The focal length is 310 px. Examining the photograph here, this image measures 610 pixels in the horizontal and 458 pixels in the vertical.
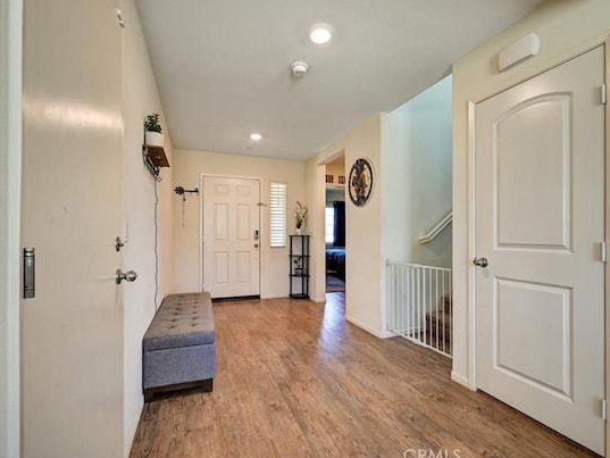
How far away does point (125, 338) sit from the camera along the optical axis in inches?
60.1

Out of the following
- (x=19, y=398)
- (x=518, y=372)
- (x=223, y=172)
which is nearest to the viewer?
(x=19, y=398)

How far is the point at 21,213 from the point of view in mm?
590

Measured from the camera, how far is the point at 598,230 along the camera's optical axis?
4.75 ft

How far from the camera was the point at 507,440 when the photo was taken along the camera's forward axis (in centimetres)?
160

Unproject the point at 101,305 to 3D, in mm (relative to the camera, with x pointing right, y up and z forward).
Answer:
(-683, -256, 1065)

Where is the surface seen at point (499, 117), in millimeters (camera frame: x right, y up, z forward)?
(1239, 709, 1899)

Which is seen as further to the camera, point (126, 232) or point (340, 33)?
point (340, 33)

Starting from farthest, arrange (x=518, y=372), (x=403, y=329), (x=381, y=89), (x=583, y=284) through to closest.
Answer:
(x=403, y=329)
(x=381, y=89)
(x=518, y=372)
(x=583, y=284)

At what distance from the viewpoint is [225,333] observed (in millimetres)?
3386

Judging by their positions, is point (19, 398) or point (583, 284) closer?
point (19, 398)

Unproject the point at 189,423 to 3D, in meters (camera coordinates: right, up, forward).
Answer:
(-0.67, -1.12, 1.82)

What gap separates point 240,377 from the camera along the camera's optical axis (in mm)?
2363

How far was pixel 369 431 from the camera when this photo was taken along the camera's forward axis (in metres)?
1.71

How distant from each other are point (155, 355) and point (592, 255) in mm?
2544

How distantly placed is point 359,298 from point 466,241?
1.73m

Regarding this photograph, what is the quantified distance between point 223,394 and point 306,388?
0.57m

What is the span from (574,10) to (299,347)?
3.05m

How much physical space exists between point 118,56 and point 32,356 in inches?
44.4

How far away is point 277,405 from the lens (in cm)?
198

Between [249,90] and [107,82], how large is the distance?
176cm

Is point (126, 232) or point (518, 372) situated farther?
point (518, 372)

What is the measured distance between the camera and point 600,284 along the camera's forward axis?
1446 mm
